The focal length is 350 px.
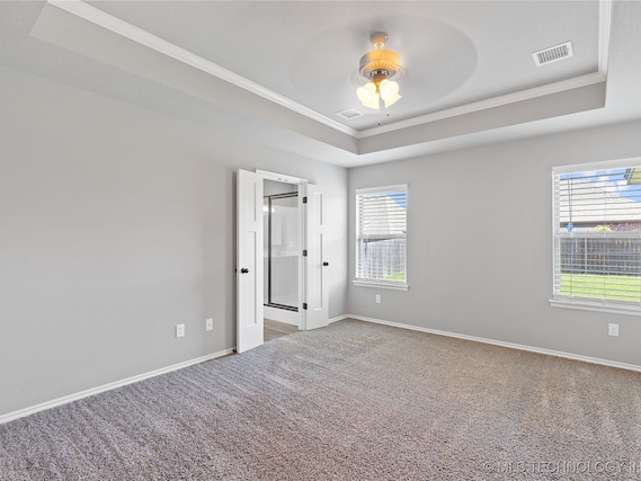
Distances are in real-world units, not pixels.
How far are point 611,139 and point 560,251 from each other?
1.25m

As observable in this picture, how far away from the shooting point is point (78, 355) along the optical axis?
9.30 feet

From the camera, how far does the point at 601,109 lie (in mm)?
3091

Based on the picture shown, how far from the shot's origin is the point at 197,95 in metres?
2.97

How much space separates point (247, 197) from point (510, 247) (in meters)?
3.19

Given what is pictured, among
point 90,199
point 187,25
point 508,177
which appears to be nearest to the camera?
point 187,25

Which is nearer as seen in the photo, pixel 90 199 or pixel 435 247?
pixel 90 199

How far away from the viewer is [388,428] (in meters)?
2.35

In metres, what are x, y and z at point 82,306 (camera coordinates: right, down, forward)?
(-1.93, 0.54, 2.87)

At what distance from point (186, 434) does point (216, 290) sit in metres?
1.71

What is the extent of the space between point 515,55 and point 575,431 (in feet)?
9.22

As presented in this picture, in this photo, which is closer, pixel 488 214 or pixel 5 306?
pixel 5 306

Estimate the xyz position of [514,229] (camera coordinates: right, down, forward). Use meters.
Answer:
(2.32, -0.13, 4.09)

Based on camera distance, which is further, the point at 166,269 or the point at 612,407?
the point at 166,269

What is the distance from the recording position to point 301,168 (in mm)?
4832

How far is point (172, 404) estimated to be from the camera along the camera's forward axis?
2.73 metres

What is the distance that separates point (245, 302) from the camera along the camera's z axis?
402 centimetres

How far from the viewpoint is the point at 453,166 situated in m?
4.54

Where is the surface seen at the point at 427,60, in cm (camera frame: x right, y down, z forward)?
(88, -147, 281)

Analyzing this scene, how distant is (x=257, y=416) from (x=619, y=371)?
3.47m

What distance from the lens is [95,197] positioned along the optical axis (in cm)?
293

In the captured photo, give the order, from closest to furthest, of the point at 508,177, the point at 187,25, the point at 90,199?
the point at 187,25 < the point at 90,199 < the point at 508,177

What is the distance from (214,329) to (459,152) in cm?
371
